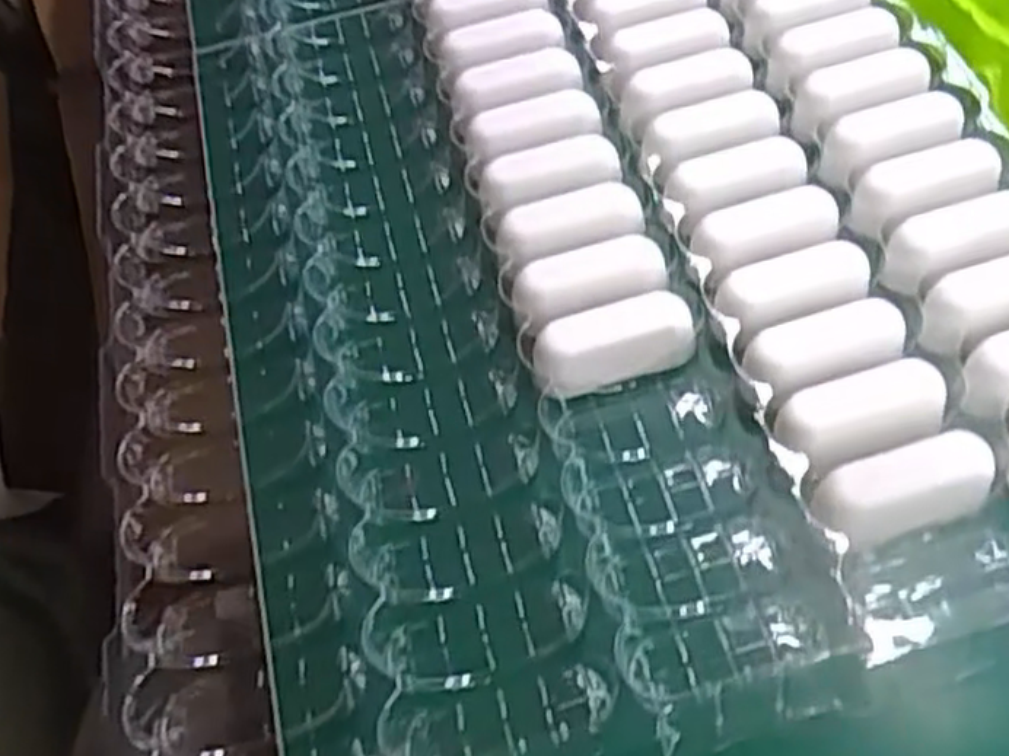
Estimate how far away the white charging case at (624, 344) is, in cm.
39.0
